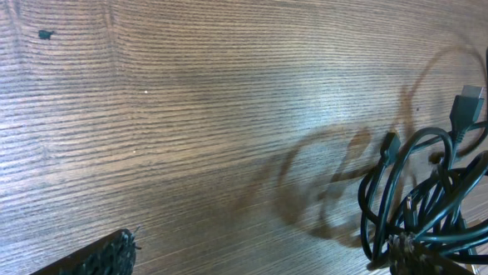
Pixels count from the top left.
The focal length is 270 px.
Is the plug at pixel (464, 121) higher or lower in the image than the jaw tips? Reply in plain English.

In the image, the plug at pixel (464, 121) appears higher than the jaw tips.

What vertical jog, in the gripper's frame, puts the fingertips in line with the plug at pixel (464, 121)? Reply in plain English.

The up/down move of the end effector in its own frame that lines it up with the plug at pixel (464, 121) is 2.2cm down.

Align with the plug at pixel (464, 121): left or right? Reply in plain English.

The side of the gripper that the plug at pixel (464, 121) is on is the right.

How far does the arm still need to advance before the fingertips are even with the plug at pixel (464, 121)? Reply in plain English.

The forward offset of the plug at pixel (464, 121) from the gripper's fingertips along the gripper's axis is 19.1cm.

